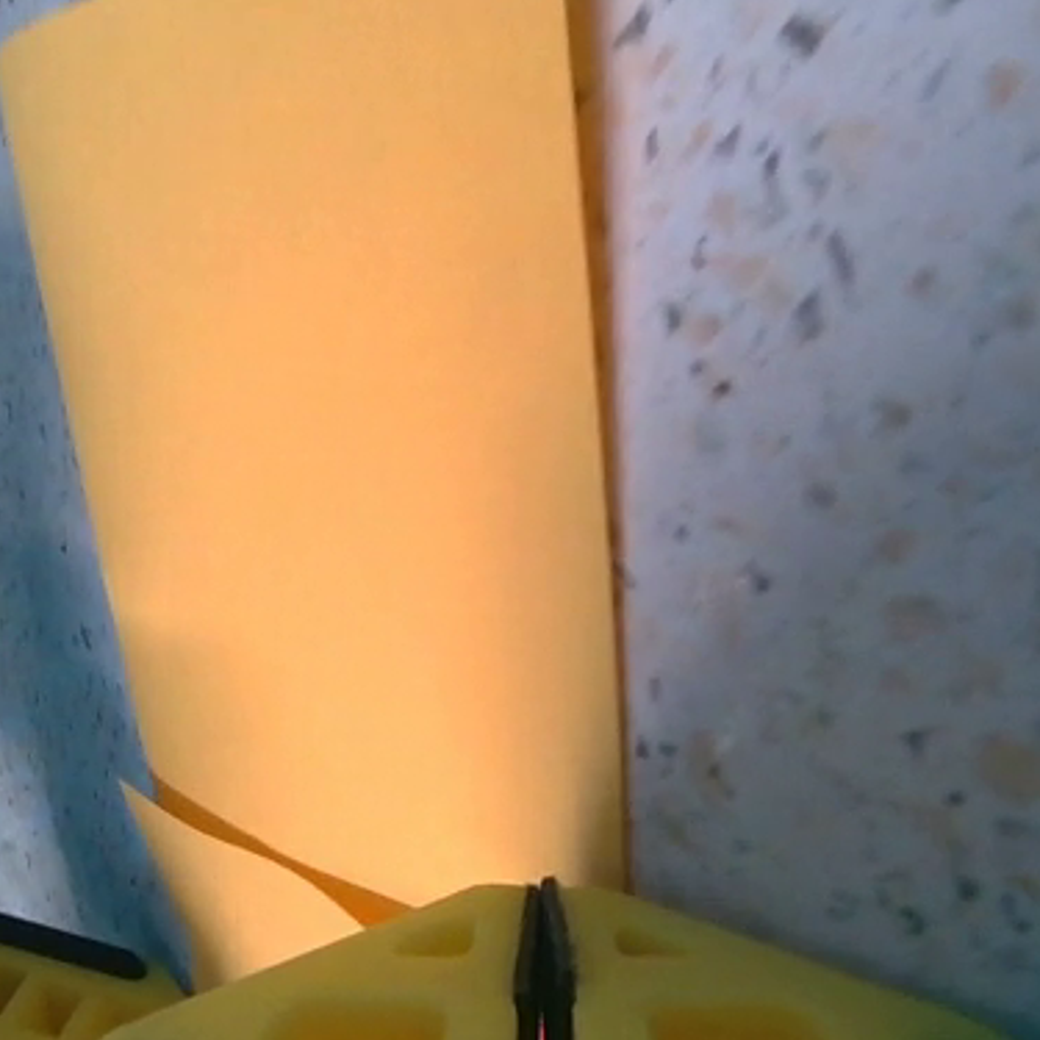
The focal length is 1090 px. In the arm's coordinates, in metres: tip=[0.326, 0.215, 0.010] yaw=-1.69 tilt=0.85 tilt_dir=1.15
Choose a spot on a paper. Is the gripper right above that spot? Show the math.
Paper: at (292, 148)
Spot straight below the gripper: (589, 913)
Offset right in the picture ≈ -0.035 m
Offset up in the picture ≈ 0.068 m
Picture right, in the arm's axes = (cos(yaw), sin(yaw)) = (cos(-1.69), sin(-1.69)) = (-0.119, -0.993)
Picture up, in the arm's axes = (-sin(yaw), cos(yaw)) = (0.993, -0.119)
Move = offset right · picture right + offset up · picture up = -0.035 · (-0.119, -0.993) + 0.068 · (0.993, -0.119) = (0.072, 0.027) m
New position = tip + move = (0.326, 0.215) + (0.072, 0.027) = (0.398, 0.242) m
Distance to move = √(0.072² + 0.027²) = 0.077 m
Lined up (within 0.02 m)? 0.077 ≥ 0.02, so no
